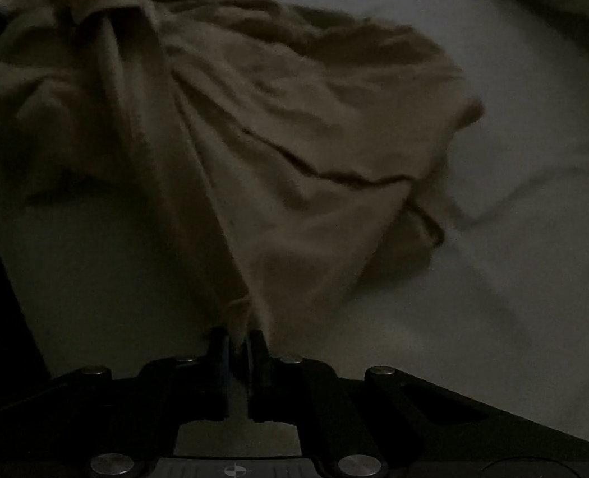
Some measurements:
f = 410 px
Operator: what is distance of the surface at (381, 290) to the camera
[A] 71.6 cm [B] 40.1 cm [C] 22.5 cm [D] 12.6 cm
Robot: C
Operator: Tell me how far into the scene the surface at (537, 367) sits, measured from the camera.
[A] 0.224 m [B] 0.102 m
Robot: A
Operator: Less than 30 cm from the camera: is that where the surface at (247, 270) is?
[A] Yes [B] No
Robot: A
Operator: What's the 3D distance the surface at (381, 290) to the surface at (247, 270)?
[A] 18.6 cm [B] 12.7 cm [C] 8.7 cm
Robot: C
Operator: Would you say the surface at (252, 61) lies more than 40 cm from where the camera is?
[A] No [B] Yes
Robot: A
